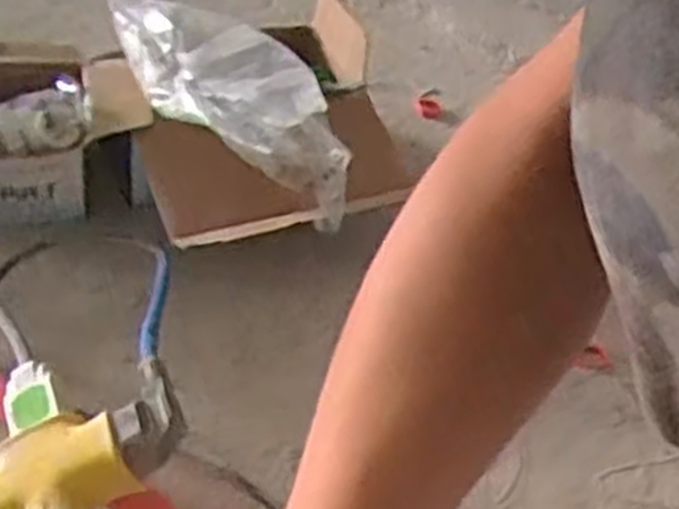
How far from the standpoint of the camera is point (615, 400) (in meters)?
0.659

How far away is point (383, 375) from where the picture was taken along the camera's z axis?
378 millimetres

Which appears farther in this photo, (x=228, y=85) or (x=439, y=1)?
(x=439, y=1)

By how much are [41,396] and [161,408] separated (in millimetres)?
76

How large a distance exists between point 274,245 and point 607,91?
1.609 feet

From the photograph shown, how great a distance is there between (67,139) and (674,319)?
559 millimetres

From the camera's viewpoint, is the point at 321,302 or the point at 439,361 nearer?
the point at 439,361

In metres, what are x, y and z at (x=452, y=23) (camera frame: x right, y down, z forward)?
(0.109, -0.222, 0.981)

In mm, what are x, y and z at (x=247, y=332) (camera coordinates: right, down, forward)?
(-59, 50, 656)

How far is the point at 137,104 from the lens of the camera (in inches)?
27.51

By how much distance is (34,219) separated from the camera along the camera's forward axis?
0.700 m

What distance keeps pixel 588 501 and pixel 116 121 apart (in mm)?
388

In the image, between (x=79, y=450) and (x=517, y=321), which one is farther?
(x=79, y=450)

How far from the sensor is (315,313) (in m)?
0.683

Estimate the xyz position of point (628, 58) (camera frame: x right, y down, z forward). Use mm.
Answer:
(48, -33, 171)

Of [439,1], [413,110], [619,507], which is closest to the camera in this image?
[619,507]

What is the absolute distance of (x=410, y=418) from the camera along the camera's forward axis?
383 millimetres

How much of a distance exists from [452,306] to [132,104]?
1.275 ft

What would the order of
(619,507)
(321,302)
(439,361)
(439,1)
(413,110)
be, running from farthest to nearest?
(439,1) > (413,110) > (321,302) > (619,507) > (439,361)

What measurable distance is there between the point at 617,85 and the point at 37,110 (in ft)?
1.888

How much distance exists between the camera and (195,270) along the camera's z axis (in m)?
0.646

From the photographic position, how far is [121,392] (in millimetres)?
625

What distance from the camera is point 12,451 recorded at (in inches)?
20.61
